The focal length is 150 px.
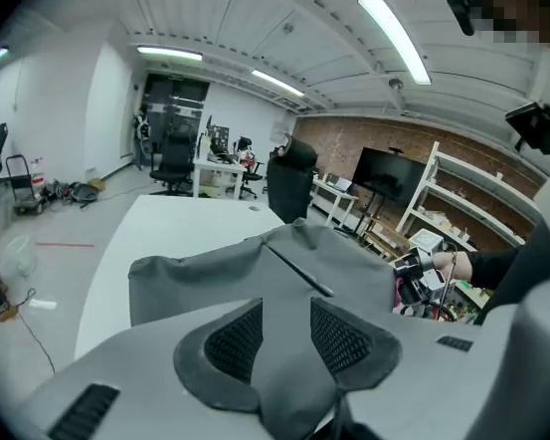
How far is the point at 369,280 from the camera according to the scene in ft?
0.742

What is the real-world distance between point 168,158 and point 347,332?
9.314ft

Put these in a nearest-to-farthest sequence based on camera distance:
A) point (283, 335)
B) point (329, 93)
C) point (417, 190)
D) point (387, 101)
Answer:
point (283, 335) → point (417, 190) → point (387, 101) → point (329, 93)

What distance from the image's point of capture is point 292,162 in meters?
0.854

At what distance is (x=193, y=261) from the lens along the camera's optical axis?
0.214 meters

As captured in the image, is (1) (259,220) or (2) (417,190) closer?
(1) (259,220)

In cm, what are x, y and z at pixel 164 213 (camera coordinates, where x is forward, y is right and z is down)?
(48.2, -39.7, -2.6)

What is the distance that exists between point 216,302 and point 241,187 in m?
3.287

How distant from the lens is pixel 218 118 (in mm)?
3970

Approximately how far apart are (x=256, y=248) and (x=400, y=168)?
8.755 feet

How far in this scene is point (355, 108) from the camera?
113.37 inches

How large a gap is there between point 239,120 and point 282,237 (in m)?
5.089

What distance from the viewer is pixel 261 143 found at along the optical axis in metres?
4.780

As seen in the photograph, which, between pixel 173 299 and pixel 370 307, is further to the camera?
pixel 370 307

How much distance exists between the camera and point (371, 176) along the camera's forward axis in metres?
2.318

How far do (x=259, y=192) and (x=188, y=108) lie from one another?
3350 millimetres

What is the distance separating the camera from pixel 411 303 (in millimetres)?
241

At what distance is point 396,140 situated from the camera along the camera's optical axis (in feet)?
7.148

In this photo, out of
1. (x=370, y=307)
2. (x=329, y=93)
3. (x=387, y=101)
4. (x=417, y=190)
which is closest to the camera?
(x=370, y=307)

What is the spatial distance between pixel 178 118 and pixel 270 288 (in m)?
5.318

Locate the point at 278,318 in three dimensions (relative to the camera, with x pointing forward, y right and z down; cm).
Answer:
(17.4, 0.4, 12.7)

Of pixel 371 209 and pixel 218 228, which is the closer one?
pixel 218 228

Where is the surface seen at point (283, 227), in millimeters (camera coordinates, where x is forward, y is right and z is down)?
(369, 22, 18)
